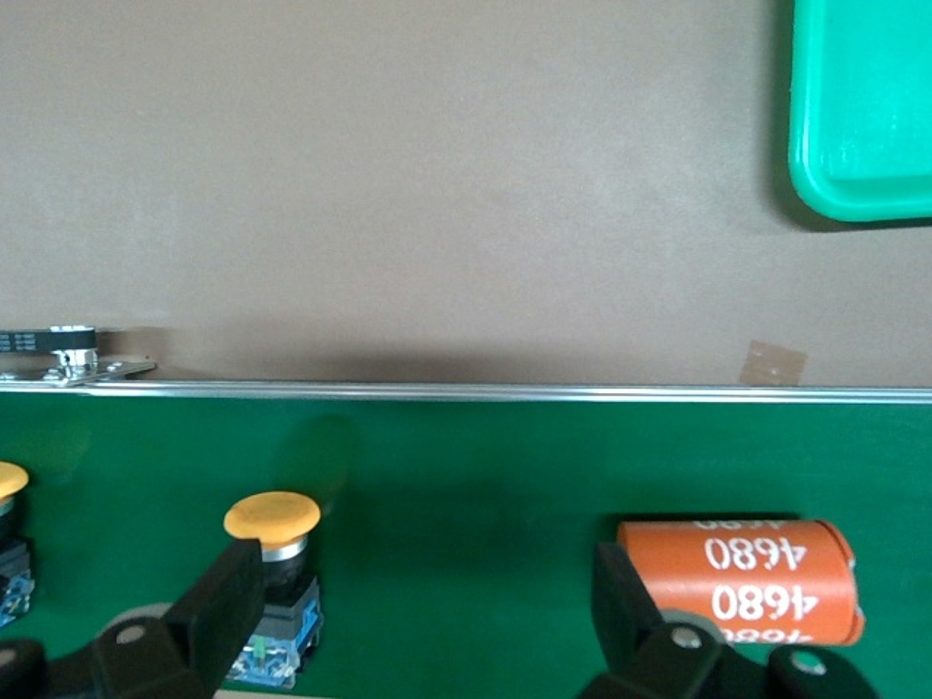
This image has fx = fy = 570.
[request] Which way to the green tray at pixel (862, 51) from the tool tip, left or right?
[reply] right
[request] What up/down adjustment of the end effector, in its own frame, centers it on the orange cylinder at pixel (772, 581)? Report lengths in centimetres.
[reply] 3.2 centimetres down
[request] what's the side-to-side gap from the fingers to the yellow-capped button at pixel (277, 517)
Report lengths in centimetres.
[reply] 6.9 centimetres to the left
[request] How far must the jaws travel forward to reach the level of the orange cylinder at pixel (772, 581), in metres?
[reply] 0.041 metres
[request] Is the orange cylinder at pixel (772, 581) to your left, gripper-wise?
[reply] no
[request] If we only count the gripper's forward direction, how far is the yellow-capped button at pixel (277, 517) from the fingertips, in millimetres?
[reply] 70 millimetres
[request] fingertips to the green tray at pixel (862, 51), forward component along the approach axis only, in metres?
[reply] 0.122 metres
